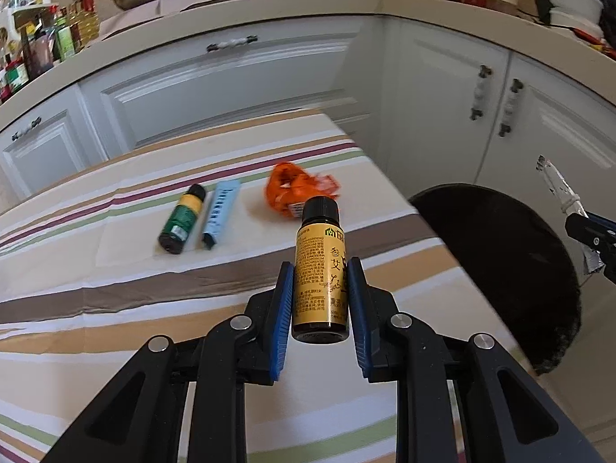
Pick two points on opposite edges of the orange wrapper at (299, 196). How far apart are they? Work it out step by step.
Real size ≈ 3.8 cm
Edges: (293, 218), (307, 172)
Size in pixels = √((307 - 293)² + (218 - 172)²) = 48 px
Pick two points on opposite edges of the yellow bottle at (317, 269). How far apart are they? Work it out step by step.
Real size ≈ 2.2 cm
Edges: (294, 269), (346, 269)
Size in pixels = 346 - 294 = 52 px
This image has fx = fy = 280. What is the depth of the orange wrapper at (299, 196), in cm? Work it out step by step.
Distance from the camera = focal length · real size / size in pixels = 280 · 3.8 / 48 = 22.2 cm
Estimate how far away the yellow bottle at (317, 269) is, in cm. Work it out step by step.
Distance from the camera = focal length · real size / size in pixels = 280 · 2.2 / 52 = 11.8 cm
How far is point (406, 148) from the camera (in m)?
0.78
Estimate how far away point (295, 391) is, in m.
0.13
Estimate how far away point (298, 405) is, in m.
0.12
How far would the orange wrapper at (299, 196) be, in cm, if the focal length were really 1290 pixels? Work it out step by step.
Distance from the camera = focal length · real size / size in pixels = 1290 · 3.8 / 48 = 102.1 cm
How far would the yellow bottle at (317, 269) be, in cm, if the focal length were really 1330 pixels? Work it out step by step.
Distance from the camera = focal length · real size / size in pixels = 1330 · 2.2 / 52 = 56.3 cm
